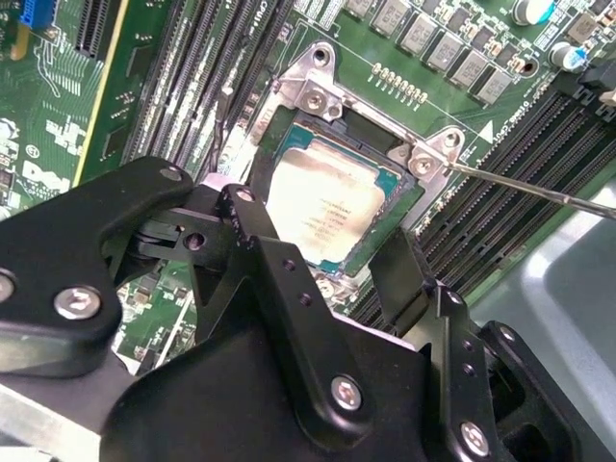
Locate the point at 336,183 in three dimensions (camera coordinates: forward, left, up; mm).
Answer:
(145, -11, 17)

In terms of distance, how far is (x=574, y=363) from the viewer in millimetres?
132

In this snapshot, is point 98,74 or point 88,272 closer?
point 88,272

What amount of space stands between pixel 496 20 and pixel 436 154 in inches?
1.81

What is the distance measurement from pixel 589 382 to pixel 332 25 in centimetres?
14.5

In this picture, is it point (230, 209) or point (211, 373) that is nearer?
point (211, 373)

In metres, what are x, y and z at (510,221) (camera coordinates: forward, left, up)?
(0.156, -0.084, 0.003)

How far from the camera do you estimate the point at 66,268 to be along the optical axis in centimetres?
6.3

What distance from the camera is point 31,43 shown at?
5.12 inches

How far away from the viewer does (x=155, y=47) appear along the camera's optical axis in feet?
0.408

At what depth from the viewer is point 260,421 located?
5.9cm

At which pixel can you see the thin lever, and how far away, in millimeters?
(530,189), 107 millimeters

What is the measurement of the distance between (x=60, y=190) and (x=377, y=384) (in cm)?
15.5

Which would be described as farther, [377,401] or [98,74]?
[98,74]

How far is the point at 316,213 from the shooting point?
0.152 meters

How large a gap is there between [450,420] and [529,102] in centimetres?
11.5

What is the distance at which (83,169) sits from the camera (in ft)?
0.394

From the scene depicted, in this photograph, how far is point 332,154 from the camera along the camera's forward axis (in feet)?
0.460
